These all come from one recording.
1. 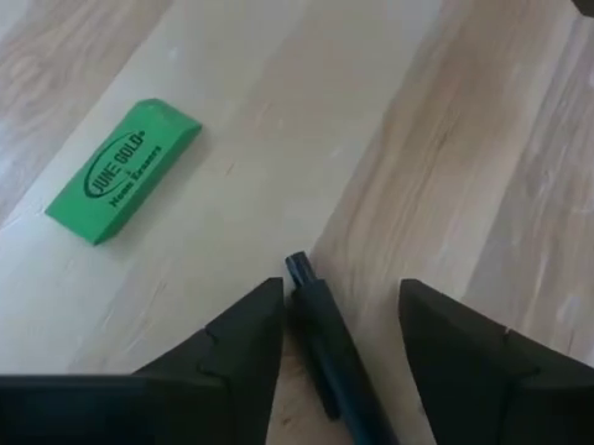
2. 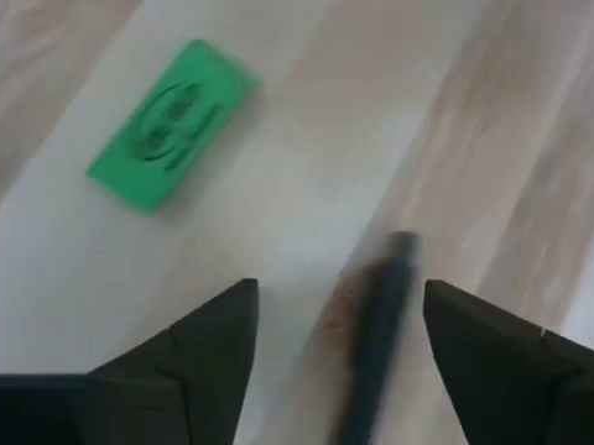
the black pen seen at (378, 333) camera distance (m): 0.121
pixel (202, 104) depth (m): 0.108
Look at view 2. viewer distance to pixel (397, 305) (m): 0.123
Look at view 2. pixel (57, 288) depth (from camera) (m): 0.103
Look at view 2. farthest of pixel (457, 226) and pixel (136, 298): pixel (457, 226)
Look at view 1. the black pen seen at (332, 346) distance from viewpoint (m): 0.081
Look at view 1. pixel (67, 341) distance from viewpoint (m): 0.088
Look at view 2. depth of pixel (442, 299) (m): 0.093
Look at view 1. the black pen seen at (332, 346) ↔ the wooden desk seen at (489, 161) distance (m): 0.057
